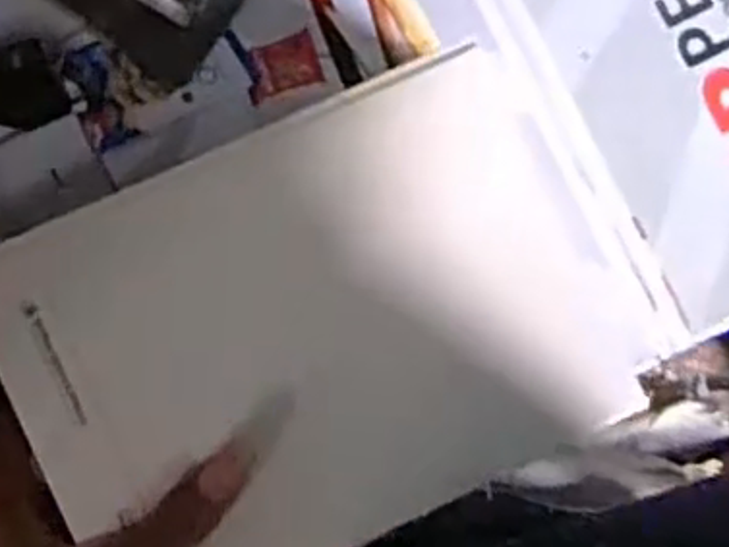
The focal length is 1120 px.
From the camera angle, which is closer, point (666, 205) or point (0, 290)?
point (0, 290)

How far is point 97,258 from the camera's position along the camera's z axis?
0.41 metres

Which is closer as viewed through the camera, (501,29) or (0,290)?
(0,290)

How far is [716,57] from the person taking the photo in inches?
20.47

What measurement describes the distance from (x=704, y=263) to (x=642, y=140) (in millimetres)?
62

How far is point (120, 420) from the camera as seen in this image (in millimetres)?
412

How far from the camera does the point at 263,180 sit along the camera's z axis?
422mm

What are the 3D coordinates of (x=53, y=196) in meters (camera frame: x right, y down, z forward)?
(-0.136, -0.034, 0.478)

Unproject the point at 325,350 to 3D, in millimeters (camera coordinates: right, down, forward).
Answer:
(-15, 29, 426)

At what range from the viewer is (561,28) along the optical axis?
50.9 centimetres

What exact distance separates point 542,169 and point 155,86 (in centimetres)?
17.6

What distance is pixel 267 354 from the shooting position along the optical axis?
422mm

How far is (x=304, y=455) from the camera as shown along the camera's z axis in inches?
16.56

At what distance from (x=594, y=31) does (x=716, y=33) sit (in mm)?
56

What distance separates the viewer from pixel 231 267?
0.42 metres

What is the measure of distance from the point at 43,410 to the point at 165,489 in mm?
54

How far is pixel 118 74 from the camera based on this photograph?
47.8 cm

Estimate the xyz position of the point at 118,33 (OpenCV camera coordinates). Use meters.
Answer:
(-0.106, -0.104, 0.475)

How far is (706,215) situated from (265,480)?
241 millimetres

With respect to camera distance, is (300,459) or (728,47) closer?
(300,459)

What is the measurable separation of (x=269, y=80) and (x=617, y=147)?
0.524 feet
